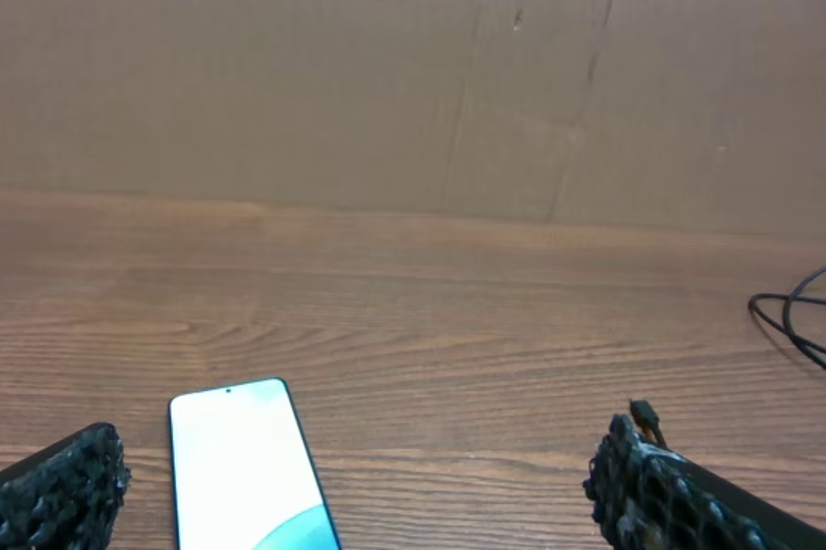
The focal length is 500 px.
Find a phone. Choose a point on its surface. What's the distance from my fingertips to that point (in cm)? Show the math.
Where the fingertips would meet: pixel (363, 451), depth ≈ 9.5 cm
Phone: pixel (250, 498), depth ≈ 25.8 cm
Ahead = object depth - fingertip depth = 25.8 - 9.5 = 16.3 cm
Right of the fingertips ≈ -6.1 cm
Down from the fingertips ≈ 8.3 cm
Straight-line distance = sqrt(ahead^2 + right^2 + down^2) = sqrt(16.3^2 + (-6.1)^2 + 8.3^2) = 19.3 cm
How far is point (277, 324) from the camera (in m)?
0.405
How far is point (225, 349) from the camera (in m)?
0.373
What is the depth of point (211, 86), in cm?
54.7
